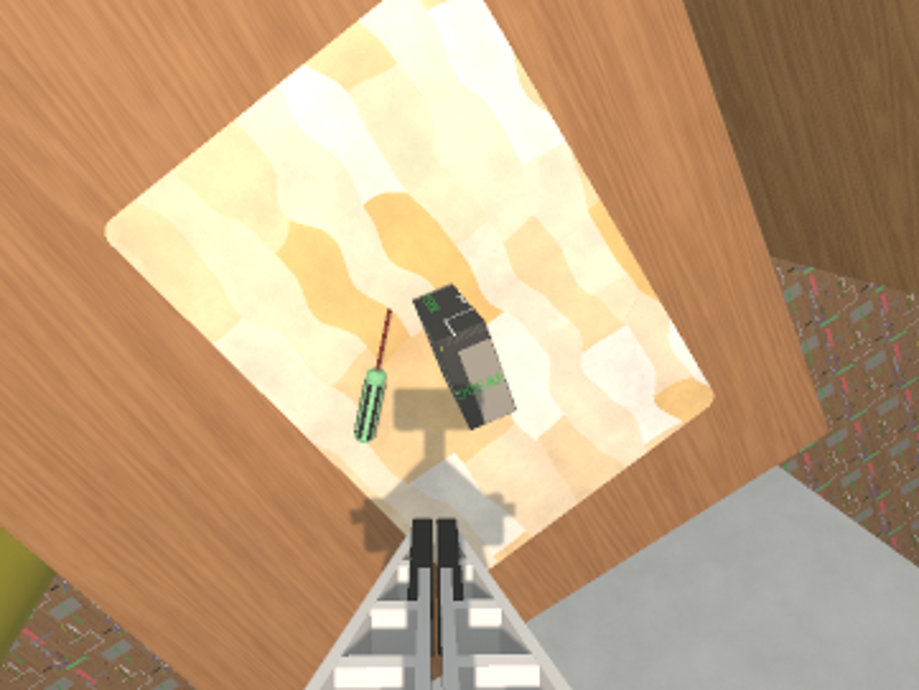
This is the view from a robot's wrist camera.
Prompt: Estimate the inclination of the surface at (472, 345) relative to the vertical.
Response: approx. 89°

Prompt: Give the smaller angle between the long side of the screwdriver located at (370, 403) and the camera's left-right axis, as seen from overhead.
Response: approx. 77°

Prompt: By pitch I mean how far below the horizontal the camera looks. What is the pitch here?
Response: approx. 64°

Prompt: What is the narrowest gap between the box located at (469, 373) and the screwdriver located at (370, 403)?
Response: approx. 1.8 cm

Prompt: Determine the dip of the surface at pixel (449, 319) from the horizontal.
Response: approx. 90°

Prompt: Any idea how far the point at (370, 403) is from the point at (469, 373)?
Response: approx. 11.6 cm

